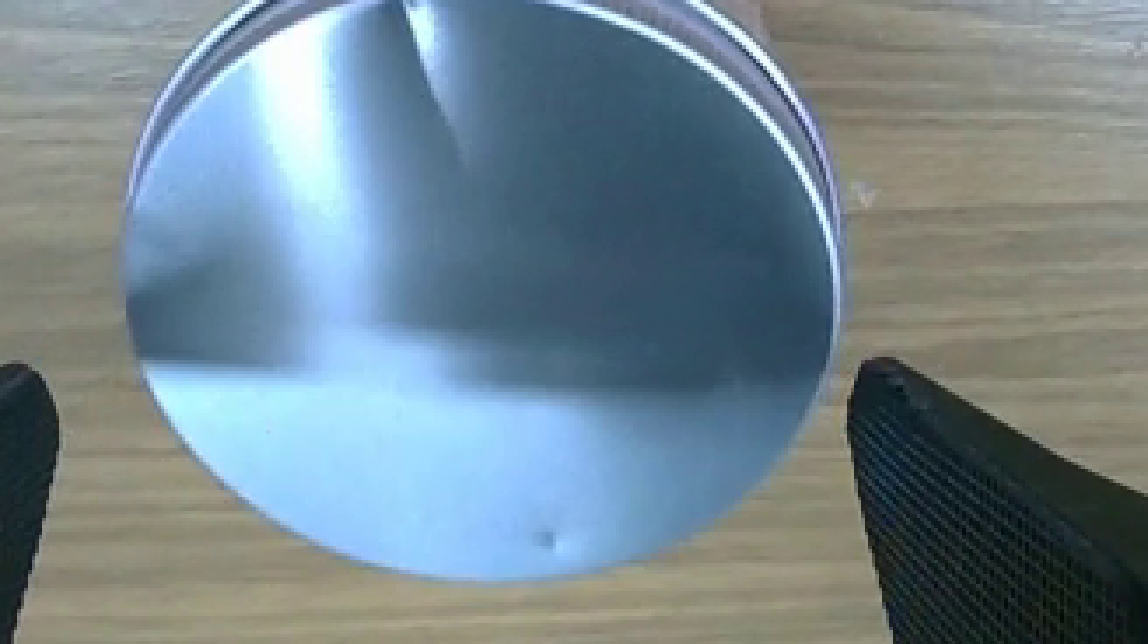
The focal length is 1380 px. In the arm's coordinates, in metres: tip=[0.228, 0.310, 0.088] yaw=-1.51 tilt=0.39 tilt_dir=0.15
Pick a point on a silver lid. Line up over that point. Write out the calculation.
Silver lid: at (484, 225)
Spot straight below the gripper: (449, 347)
Gap right in the picture ≈ 0.004 m
Gap up in the picture ≈ 0.017 m
Picture right, in the arm's axes = (cos(yaw), sin(yaw)) = (cos(-1.51), sin(-1.51)) = (0.061, -0.998)
Picture up, in the arm's axes = (-sin(yaw), cos(yaw)) = (0.998, 0.061)
Move = gap right × picture right + gap up × picture up = 0.004 × (0.061, -0.998) + 0.017 × (0.998, 0.061) = (0.017, -0.003) m
Target = tip + move = (0.228, 0.310) + (0.017, -0.003) = (0.245, 0.307) m
Distance to move = √(0.017² + (-0.003)²) = 0.017 m
Lined up to begin with (within 0.02 m)? 0.017 < 0.02, so yes
